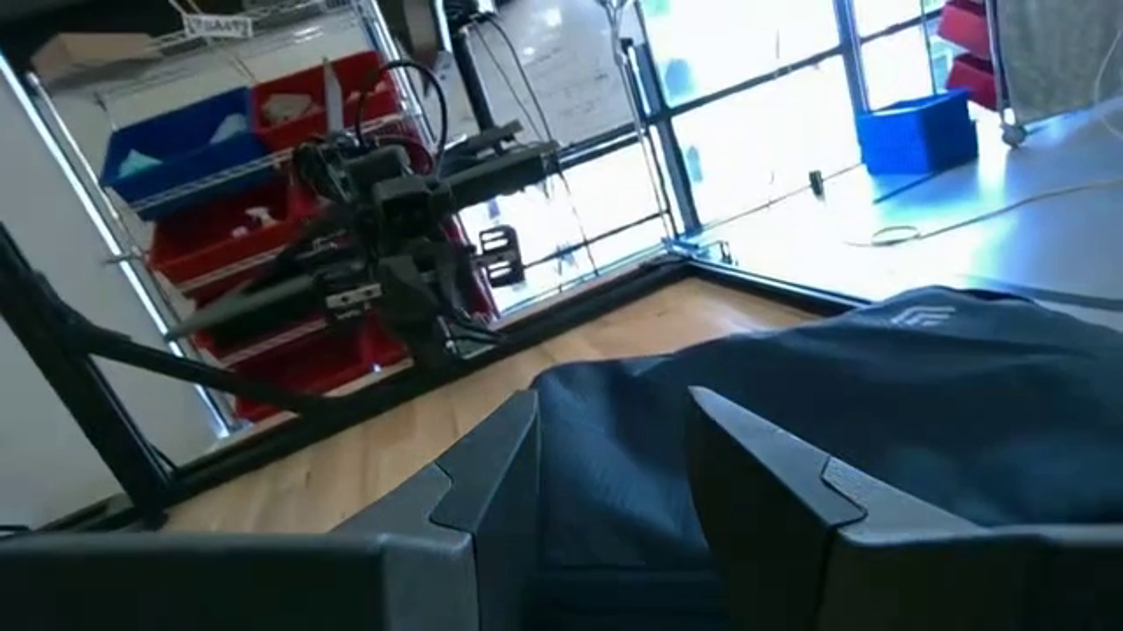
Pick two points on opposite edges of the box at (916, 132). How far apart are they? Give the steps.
Real size ≈ 45.5 cm
Edge pixels: (910, 99), (924, 172)
Apparent size = √((924 - 910)² + (172 - 99)²) = 74 px
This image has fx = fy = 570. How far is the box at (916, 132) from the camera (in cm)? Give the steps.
Distance = focal length × real size / apparent size = 570 × 45.5 / 74 = 350.5 cm
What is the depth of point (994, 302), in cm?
27.8
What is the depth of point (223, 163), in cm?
208.5
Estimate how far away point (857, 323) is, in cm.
30.9
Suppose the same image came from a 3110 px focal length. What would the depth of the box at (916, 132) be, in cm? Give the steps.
Distance = focal length × real size / apparent size = 3110 × 45.5 / 74 = 1912.2 cm
